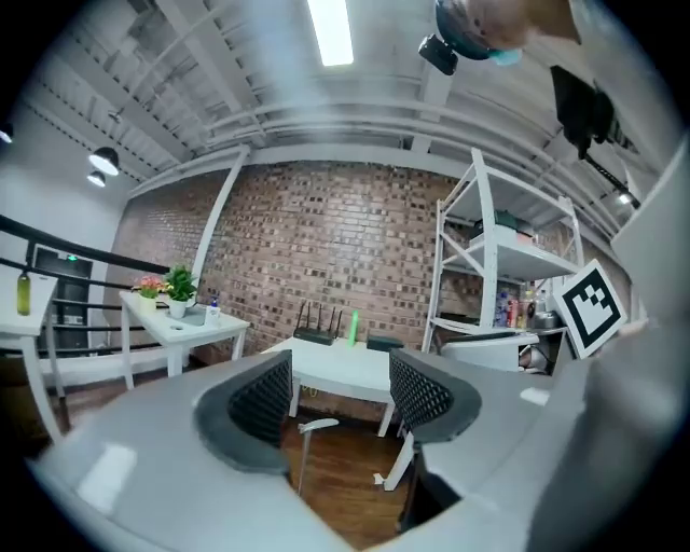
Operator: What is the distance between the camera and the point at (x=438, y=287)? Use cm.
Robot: 111.4
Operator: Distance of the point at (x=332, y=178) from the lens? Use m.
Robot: 1.421
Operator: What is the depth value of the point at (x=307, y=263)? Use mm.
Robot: 1314
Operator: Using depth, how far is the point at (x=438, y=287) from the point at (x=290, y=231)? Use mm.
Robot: 1296
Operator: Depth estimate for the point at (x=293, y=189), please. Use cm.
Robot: 145.0
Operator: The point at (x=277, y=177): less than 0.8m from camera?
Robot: No
